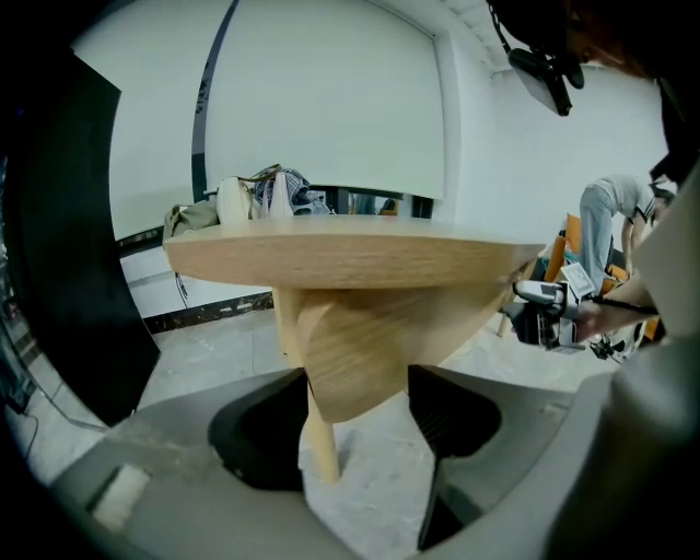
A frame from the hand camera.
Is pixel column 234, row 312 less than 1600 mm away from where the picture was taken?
Yes.
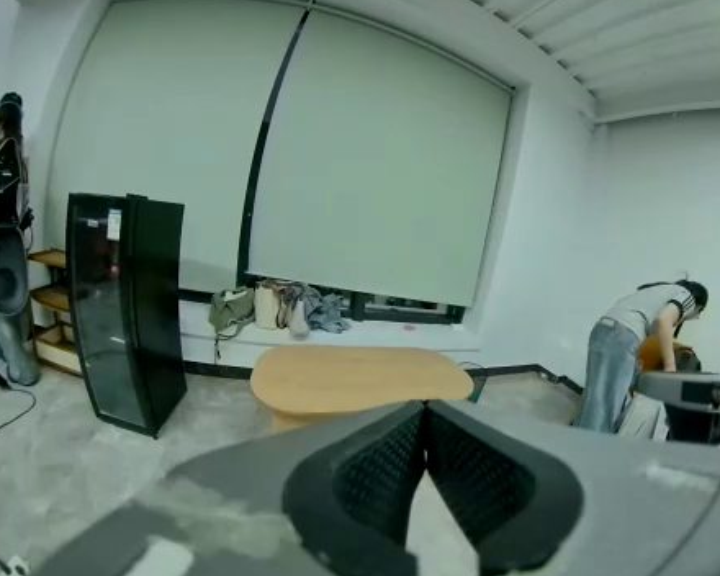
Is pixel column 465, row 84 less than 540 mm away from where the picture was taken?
No.
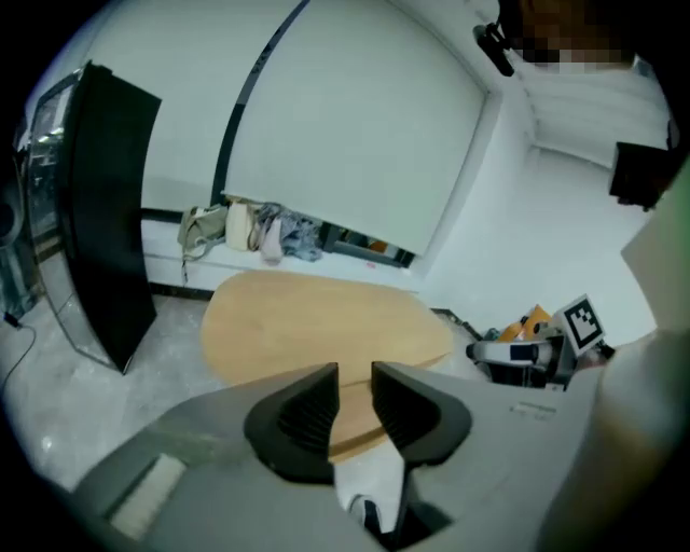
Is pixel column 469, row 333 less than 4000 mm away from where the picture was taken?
Yes.
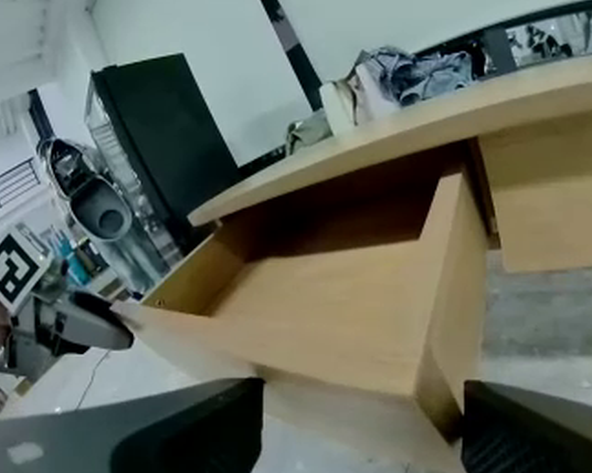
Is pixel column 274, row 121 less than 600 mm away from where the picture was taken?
No.
